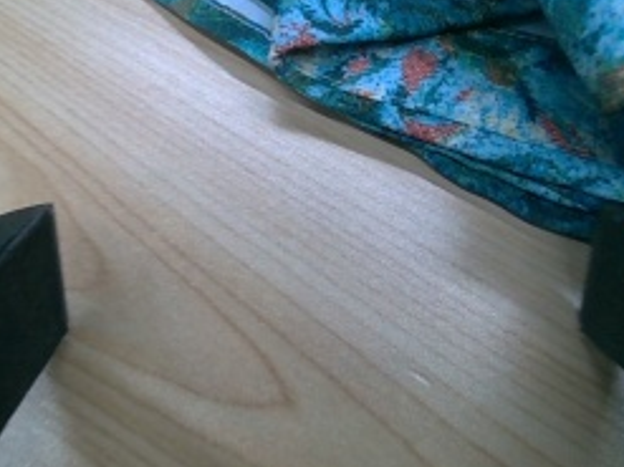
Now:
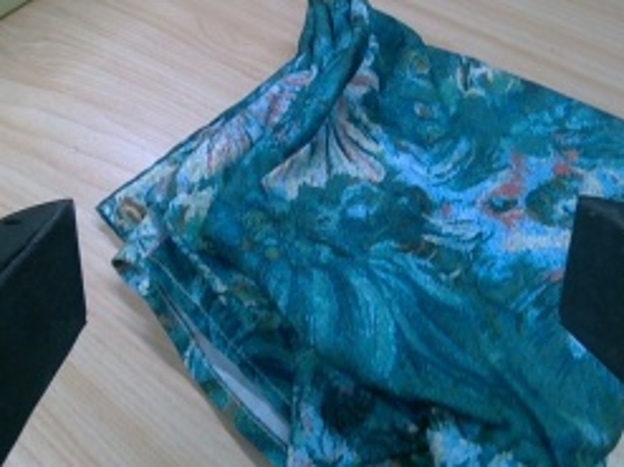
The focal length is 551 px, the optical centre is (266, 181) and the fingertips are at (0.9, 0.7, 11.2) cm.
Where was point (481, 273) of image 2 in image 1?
out of view
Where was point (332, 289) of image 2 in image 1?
out of view
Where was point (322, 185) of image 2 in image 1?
out of view
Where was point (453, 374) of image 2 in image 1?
out of view
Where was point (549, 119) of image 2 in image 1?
out of view
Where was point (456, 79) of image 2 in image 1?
out of view
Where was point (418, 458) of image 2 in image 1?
[483, 36]
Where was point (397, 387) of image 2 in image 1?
out of view
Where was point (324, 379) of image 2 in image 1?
out of view
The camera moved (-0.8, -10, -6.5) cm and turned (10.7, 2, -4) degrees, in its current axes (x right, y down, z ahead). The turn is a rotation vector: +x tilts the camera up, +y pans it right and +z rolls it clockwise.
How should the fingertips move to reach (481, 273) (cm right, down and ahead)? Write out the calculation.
Match in image 1: out of view, so can't triangulate
Depth ≈ 22.1 cm
Right of the camera = (x - centre x) * depth / focal length = (481 - 266) * 22.1 / 551 = 8.6 cm
Down from the camera = (y - centre y) * depth / focal length = (273 - 181) * 22.1 / 551 = 3.7 cm
Offset = (right, down, depth) - fingertips = (8.6, 3.7, 22.1) - (0.9, 0.7, 11.2) = (7.7, 3.0, 10.9) cm
Between the fingers? no
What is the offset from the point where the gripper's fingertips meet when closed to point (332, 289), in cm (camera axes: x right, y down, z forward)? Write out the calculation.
Match in image 1: out of view, so can't triangulate
Depth ≈ 18.9 cm
Right of the camera = (x - centre x) * depth / focal length = (332 - 266) * 18.9 / 551 = 2.3 cm
Down from the camera = (y - centre y) * depth / focal length = (289 - 181) * 18.9 / 551 = 3.7 cm
Offset = (right, down, depth) - fingertips = (2.3, 3.7, 18.9) - (0.9, 0.7, 11.2) = (1.4, 3.0, 7.7) cm
Between the fingers? no
